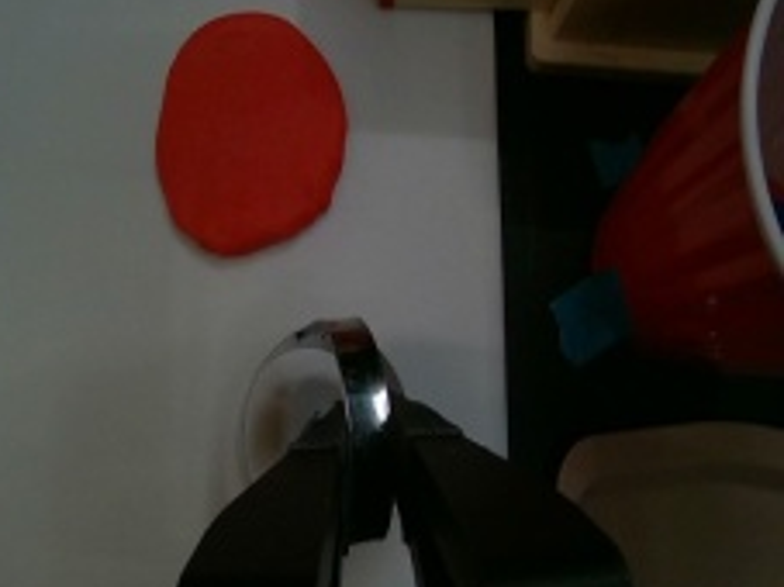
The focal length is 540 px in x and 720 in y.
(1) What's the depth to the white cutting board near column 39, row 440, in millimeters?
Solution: 219mm
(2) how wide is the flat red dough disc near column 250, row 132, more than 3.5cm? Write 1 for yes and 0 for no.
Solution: 1
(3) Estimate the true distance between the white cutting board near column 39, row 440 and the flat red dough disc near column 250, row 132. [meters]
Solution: 0.128m
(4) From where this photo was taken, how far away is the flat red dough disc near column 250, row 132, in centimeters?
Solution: 22.6cm
